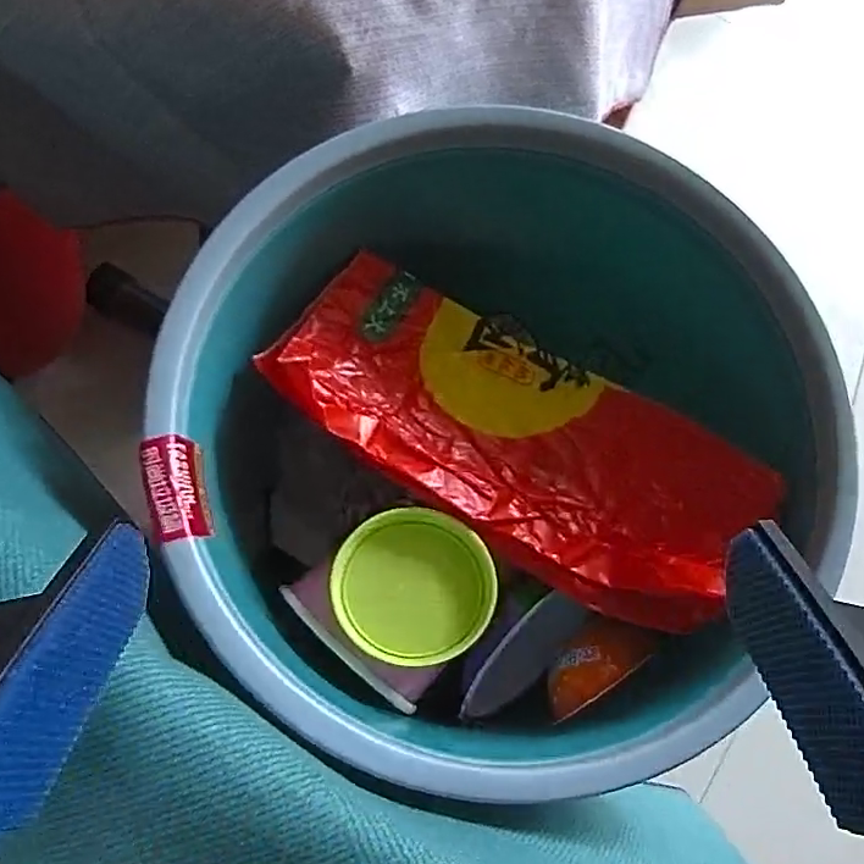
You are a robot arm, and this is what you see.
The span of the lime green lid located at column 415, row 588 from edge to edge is 5.8 cm.
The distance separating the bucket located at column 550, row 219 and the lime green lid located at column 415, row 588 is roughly 15.6 cm.
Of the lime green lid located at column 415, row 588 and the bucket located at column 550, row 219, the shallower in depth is the lime green lid.
